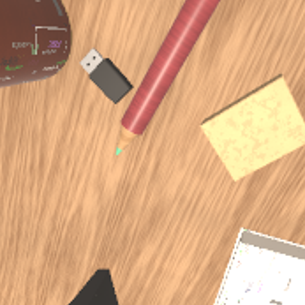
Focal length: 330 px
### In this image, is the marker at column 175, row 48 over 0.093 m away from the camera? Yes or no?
Yes

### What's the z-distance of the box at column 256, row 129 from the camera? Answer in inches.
9 in

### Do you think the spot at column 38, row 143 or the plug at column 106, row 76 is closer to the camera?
The plug at column 106, row 76

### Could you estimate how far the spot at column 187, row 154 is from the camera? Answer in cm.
26 cm

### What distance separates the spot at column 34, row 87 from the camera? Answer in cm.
28 cm

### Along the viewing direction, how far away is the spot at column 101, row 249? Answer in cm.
31 cm

